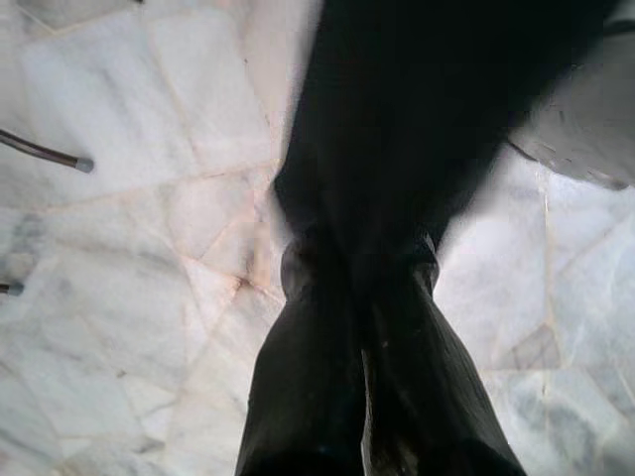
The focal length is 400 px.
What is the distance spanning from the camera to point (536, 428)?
2.819 ft

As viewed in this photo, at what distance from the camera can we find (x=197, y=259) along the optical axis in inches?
33.96

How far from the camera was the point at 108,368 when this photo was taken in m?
1.098

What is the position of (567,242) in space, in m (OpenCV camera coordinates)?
(0.444, 0.005, 0.702)

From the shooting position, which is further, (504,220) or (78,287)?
(78,287)

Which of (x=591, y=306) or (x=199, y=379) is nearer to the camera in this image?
(x=591, y=306)

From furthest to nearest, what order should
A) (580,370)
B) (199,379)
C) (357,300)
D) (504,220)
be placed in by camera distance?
(199,379), (580,370), (504,220), (357,300)

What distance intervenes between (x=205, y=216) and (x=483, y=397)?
0.787 meters

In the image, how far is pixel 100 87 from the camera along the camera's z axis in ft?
2.513

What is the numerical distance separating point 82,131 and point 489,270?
862 millimetres

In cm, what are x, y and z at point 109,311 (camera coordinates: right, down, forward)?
(-53.2, 18.4, 101.2)

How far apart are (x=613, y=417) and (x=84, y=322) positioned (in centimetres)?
126.6

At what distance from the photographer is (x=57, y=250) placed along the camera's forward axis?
3.205 feet

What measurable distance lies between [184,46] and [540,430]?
1.052 m

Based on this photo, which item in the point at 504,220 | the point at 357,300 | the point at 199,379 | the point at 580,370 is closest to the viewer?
the point at 357,300

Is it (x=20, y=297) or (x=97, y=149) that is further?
(x=20, y=297)

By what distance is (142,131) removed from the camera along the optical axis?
0.775m

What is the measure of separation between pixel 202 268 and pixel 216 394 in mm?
363

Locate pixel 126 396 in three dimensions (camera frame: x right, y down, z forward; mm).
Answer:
(-544, 446, 1125)

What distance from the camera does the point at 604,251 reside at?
702mm

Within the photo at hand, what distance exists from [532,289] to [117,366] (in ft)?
3.437

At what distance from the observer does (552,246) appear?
71.1 cm

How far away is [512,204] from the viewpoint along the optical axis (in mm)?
682
